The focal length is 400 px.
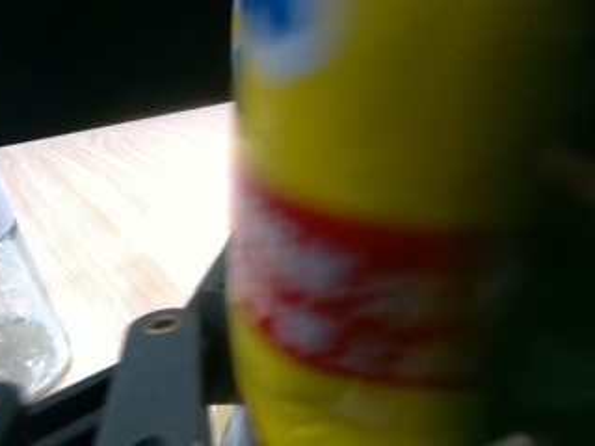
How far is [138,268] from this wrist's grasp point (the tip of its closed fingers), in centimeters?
18.8

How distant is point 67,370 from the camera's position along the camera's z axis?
0.183 m

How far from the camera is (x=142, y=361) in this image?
0.065 metres

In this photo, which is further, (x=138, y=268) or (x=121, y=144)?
(x=121, y=144)

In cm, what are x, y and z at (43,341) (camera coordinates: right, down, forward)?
(-10.2, 4.8, 17.2)

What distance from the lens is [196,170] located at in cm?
39.5

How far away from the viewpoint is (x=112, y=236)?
0.300m

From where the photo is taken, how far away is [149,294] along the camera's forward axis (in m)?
0.232

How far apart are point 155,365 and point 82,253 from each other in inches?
9.84

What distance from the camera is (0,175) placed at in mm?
421

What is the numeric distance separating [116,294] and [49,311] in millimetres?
57

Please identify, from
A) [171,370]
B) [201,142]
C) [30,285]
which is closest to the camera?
[171,370]

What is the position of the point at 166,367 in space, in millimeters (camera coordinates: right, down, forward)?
(-20, 22, 64)

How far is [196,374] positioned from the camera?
0.204 feet

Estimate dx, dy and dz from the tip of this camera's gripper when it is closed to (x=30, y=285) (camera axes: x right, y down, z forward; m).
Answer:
(-0.123, 0.016, 0.056)

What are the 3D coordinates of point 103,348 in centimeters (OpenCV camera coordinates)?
(-8.8, 5.8, 19.3)

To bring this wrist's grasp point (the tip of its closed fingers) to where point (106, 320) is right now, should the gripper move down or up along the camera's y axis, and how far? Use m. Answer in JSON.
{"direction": "down", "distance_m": 0.040}

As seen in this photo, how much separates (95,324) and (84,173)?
0.808 feet

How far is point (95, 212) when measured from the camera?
1.106ft

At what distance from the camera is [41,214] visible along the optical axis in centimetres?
34.2

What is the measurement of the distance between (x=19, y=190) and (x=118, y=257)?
18.6cm

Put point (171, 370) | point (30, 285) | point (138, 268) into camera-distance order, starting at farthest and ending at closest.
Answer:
point (138, 268) > point (30, 285) > point (171, 370)

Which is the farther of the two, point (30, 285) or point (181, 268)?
point (181, 268)

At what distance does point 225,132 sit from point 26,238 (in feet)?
0.796

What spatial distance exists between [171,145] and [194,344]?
1.388 ft

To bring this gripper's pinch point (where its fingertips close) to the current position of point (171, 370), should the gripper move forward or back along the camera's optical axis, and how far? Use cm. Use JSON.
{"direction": "back", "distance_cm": 4.8}
